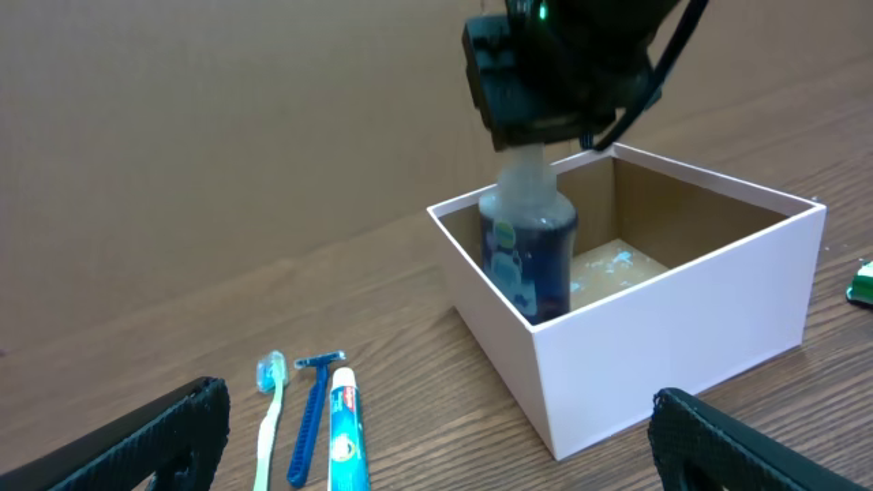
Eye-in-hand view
Q: Taking x as the pixel column, increasing rightward, which object would argmax over x return: the toothpaste tube or the bottle at pixel column 528, row 216?
A: the bottle
B: the toothpaste tube
A: A
Q: If you walked around to the far side and faced the camera, would the toothpaste tube be on your right or left relative to the bottle at pixel column 528, row 216?
A: left
B: right
A: B
